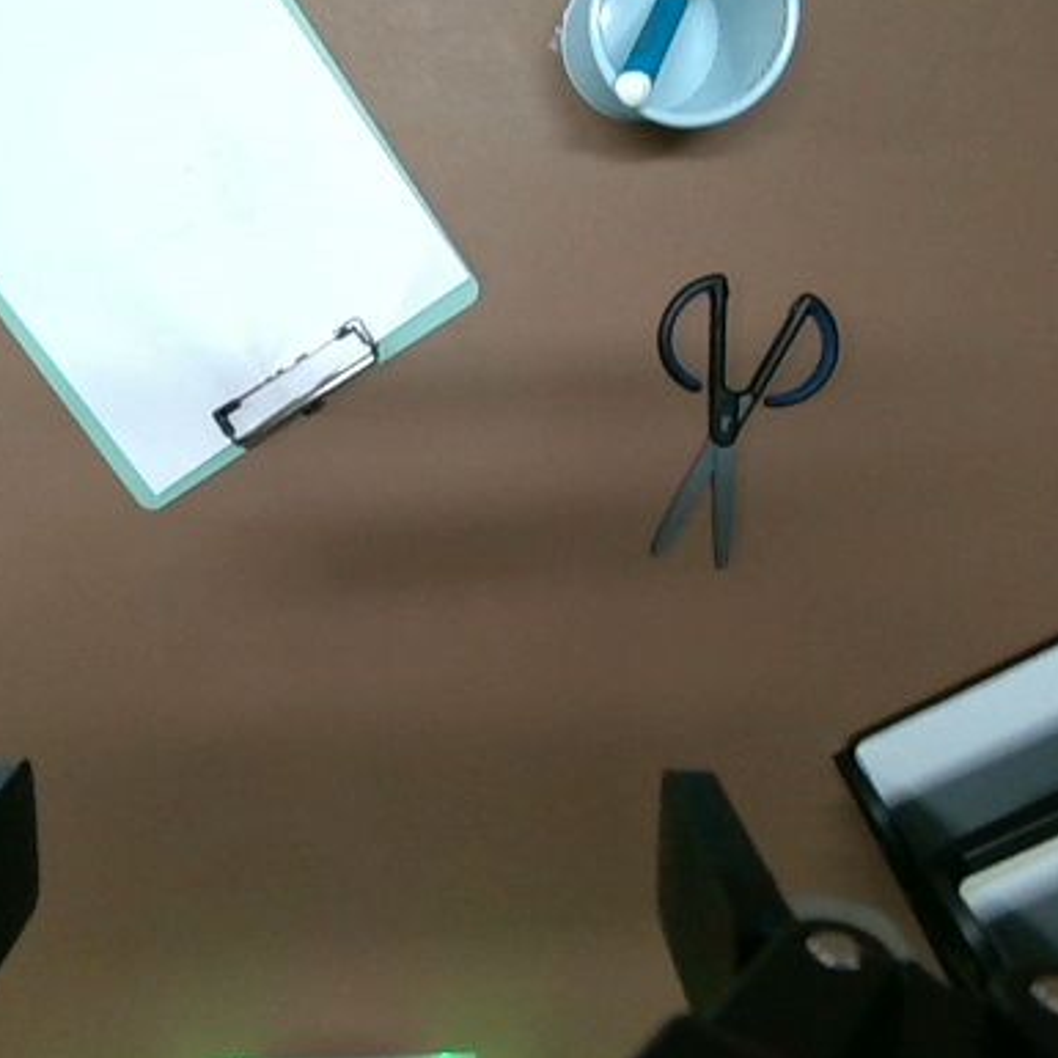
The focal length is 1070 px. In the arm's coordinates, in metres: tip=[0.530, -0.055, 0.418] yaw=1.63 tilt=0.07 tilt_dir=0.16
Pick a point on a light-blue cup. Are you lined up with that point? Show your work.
Light-blue cup: pixel (729, 53)
Spot straight below the gripper: (393, 378)
Offset right in the image ~ 0.167 m
Offset up in the image ~ 0.162 m
Image right, in the arm's axes = (cos(yaw), sin(yaw)) = (cos(1.63), sin(1.63)) = (-0.059, 0.998)
Image up, in the arm's axes = (-sin(yaw), cos(yaw)) = (-0.998, -0.059)
Move = offset right * image right + offset up * image up = 0.167 * (-0.059, 0.998) + 0.162 * (-0.998, -0.059) = (-0.172, 0.157) m
Target = tip + move = (0.530, -0.055) + (-0.172, 0.157) = (0.358, 0.102) m
Distance to move = sqrt((-0.172)**2 + 0.157**2) = 0.233 m
Lined up (within 0.02 m)? 0.233 >= 0.02, so no
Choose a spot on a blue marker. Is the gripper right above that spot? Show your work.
Blue marker: pixel (644, 61)
Spot straight below the gripper: (393, 378)
Offset right in the image ~ 0.111 m
Offset up in the image ~ 0.150 m
Image right, in the arm's axes = (cos(yaw), sin(yaw)) = (cos(1.63), sin(1.63)) = (-0.059, 0.998)
Image up, in the arm's axes = (-sin(yaw), cos(yaw)) = (-0.998, -0.059)
Move = offset right * image right + offset up * image up = 0.111 * (-0.059, 0.998) + 0.150 * (-0.998, -0.059) = (-0.156, 0.102) m
Target = tip + move = (0.530, -0.055) + (-0.156, 0.102) = (0.374, 0.047) m
Distance to move = sqrt((-0.156)**2 + 0.102**2) = 0.186 m
Lined up (within 0.02 m)? 0.186 >= 0.02, so no
